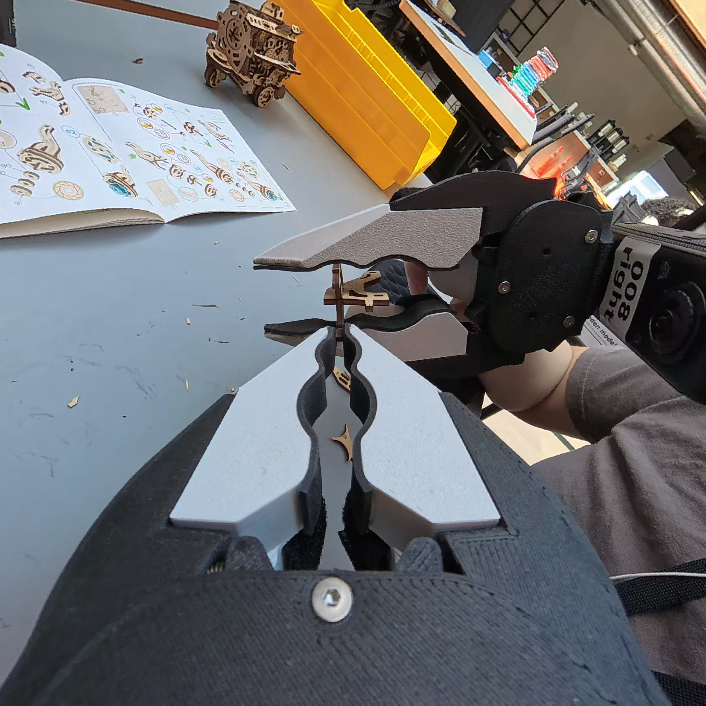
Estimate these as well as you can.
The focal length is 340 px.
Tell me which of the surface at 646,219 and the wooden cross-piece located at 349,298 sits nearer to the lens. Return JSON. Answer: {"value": "wooden cross-piece located at 349,298"}
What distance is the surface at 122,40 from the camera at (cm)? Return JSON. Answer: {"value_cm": 33.8}
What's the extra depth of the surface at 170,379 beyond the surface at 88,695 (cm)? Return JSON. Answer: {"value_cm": 16.6}
